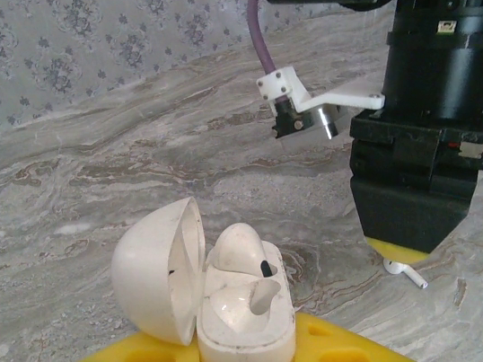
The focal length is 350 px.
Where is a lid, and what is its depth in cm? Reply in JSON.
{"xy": [159, 255], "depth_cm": 6.7}
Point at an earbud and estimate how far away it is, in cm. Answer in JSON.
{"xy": [412, 273], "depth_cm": 25.4}
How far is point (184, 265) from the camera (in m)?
0.074
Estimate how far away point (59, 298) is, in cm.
27.3
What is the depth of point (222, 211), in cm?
32.4
